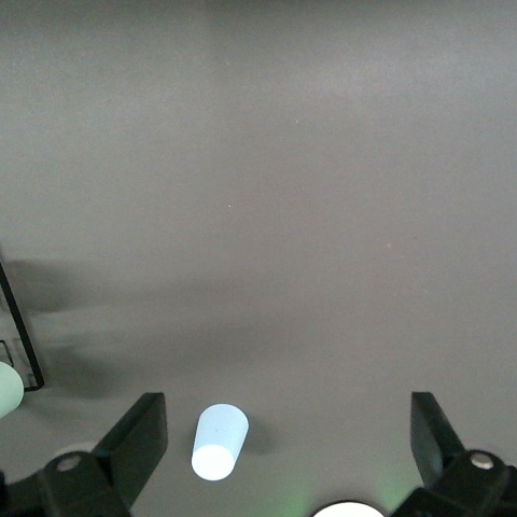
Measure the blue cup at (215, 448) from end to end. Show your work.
True size ~ 10.6 cm
Edge pixels: (207, 479), (229, 404)
Size in the image = sqrt((229 - 207)**2 + (479 - 404)**2) = 78 px
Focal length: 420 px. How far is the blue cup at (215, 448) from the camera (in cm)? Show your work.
Distance = focal length * true size / size in the image = 420 * 10.6 / 78 = 57.1 cm
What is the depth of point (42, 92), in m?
0.508
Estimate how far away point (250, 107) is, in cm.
52.0
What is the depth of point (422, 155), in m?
0.543
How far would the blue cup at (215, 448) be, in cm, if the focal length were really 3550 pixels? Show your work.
Distance = focal length * true size / size in the image = 3550 * 10.6 / 78 = 482.4 cm
